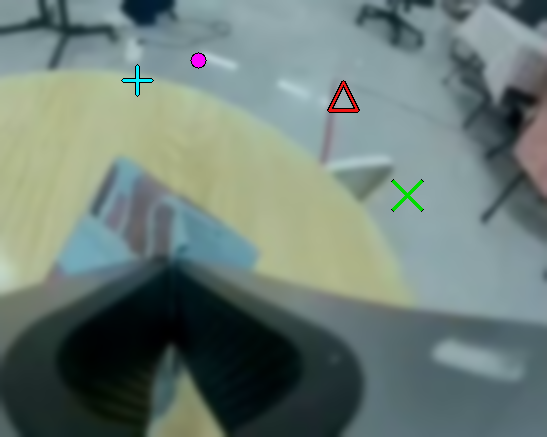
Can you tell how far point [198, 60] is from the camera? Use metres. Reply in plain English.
The distance between the lens and point [198, 60] is 1.46 metres.

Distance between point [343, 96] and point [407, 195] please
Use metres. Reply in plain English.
Measured point to point, point [343, 96] and point [407, 195] are 0.66 metres apart.

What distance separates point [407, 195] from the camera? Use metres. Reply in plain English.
The camera is separated from point [407, 195] by 1.43 metres.

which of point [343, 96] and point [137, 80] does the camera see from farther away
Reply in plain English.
In terms of distance to the camera, between point [343, 96] and point [137, 80] the larger belongs to point [343, 96].

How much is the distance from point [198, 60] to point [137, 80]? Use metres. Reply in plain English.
The vector from point [198, 60] to point [137, 80] has a length of 1.39 metres.

